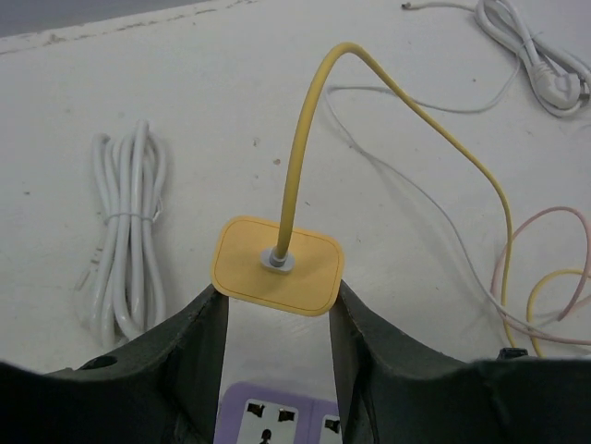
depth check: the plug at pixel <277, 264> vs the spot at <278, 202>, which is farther Looks like the spot at <278, 202>.
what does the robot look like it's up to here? probably plugging something into a power strip
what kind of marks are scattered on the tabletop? small dark specks
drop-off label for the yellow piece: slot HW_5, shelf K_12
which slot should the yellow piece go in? it should go in slot HW_5.
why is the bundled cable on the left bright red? it's white, not red
